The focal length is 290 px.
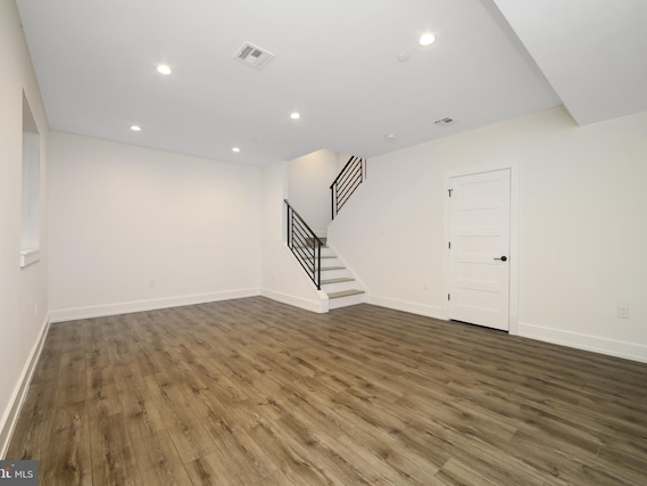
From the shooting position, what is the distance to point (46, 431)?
1858 mm

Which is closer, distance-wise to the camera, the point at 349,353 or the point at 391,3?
the point at 391,3

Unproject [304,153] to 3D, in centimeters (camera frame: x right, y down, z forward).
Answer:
(-35, -165, 533)

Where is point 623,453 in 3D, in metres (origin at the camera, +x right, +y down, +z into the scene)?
(1.76, 1.23, 1.70)

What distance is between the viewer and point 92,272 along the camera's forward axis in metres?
4.60

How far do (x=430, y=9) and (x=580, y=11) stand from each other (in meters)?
0.86

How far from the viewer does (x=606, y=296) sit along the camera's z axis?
3204 mm

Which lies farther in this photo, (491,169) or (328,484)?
(491,169)

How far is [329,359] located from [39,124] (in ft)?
13.2

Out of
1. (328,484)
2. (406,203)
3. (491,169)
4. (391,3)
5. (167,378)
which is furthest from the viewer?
(406,203)

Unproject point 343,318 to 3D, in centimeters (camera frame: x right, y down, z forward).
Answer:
(33, 119, 461)

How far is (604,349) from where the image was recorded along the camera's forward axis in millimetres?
3200

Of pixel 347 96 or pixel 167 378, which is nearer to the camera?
pixel 167 378

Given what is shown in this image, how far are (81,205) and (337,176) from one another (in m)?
5.12

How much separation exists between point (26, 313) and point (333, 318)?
3.51 m

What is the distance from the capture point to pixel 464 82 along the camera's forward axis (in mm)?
2859

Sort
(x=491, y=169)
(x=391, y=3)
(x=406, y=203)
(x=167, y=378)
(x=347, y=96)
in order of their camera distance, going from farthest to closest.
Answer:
1. (x=406, y=203)
2. (x=491, y=169)
3. (x=347, y=96)
4. (x=167, y=378)
5. (x=391, y=3)

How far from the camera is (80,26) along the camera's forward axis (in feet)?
7.07

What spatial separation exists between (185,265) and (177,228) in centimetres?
72

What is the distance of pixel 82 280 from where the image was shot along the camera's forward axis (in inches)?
178

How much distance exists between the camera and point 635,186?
120 inches

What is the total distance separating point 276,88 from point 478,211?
316 centimetres

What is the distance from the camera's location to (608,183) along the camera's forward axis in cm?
319
